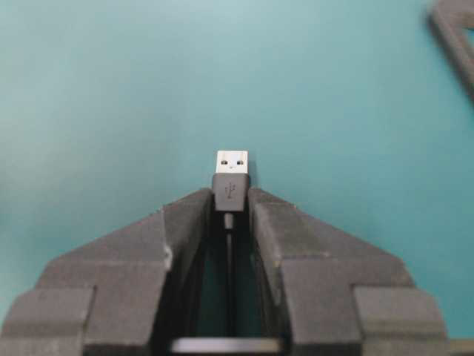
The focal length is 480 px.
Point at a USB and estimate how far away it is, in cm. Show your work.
Pixel: (231, 173)
Edges: (213, 181), (248, 181)
Size in the image = 248 - 213 = 35 px
Real size ≈ 1.2 cm
Distance from the camera = focal length · real size / size in the image = 480 · 1.2 / 35 = 16.5 cm
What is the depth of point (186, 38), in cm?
21.8
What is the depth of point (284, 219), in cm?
12.0
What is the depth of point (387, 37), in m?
0.224
